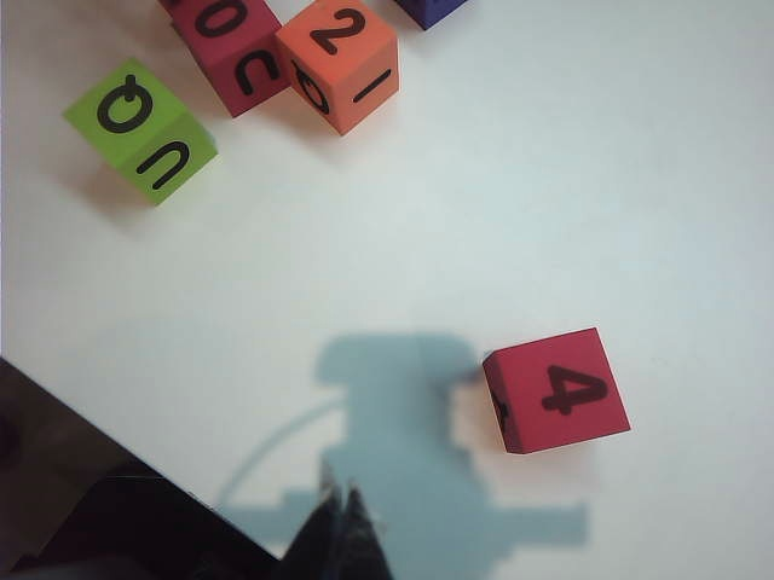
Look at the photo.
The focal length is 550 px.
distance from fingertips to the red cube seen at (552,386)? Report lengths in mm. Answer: 185 mm.
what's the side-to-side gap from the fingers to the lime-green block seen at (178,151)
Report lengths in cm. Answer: Left: 12.3 cm.
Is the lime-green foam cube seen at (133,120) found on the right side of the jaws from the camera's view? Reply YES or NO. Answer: NO.
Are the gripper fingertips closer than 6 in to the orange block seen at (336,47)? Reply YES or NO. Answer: NO.
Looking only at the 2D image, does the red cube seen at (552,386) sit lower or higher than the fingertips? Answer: Higher.
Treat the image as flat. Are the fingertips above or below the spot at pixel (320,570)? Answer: Above.
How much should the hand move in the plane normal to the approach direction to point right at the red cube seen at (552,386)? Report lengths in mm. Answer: Right: 81 mm, down: 94 mm.
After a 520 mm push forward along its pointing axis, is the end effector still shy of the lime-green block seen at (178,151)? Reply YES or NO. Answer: NO.
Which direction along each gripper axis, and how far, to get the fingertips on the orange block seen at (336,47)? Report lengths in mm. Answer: Left: 29 mm, up: 35 mm, forward: 274 mm.
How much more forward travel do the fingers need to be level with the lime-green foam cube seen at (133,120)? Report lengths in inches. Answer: 9.5 in.
